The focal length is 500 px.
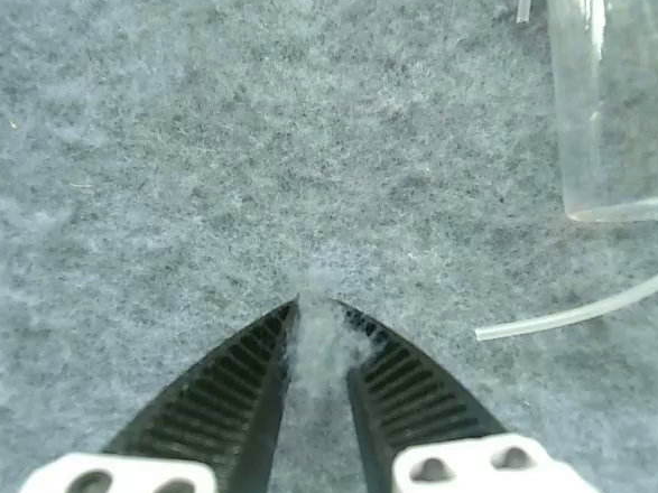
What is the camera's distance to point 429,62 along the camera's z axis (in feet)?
0.445

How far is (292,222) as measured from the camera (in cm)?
13.5

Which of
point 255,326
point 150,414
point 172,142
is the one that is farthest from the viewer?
point 172,142

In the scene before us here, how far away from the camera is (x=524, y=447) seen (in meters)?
0.080

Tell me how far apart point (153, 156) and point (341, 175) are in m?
0.051

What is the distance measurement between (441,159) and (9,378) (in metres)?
0.129

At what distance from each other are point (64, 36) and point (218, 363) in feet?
0.338

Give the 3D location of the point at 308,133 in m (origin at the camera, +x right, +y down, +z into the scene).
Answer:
(-0.005, -0.030, 0.136)

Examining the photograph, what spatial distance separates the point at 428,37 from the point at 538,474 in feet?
0.357

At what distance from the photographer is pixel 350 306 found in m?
0.133

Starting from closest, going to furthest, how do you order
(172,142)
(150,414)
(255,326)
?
1. (150,414)
2. (255,326)
3. (172,142)

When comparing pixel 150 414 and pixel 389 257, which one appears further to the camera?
pixel 389 257

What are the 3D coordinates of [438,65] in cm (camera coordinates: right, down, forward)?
(3.0, -4.9, 13.6)

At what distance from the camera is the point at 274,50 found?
13.8cm

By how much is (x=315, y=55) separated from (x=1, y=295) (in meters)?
0.106

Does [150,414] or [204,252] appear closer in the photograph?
[150,414]

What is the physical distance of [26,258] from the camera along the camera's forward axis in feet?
0.451

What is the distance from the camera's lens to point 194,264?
13.6cm

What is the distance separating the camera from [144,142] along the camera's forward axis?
138mm

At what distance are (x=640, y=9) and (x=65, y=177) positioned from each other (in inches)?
6.36

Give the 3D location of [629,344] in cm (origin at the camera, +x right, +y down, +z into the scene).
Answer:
(7.7, 2.5, 13.0)

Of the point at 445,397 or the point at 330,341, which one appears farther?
the point at 330,341

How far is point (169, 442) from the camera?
86mm
